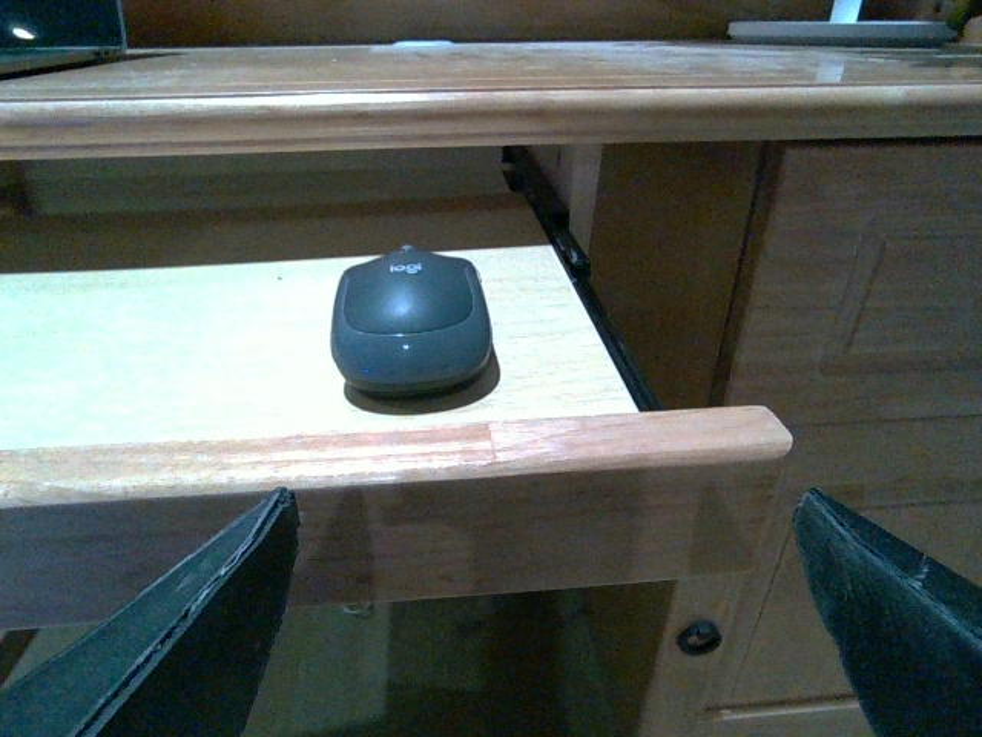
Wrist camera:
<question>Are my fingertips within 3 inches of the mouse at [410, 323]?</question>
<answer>no</answer>
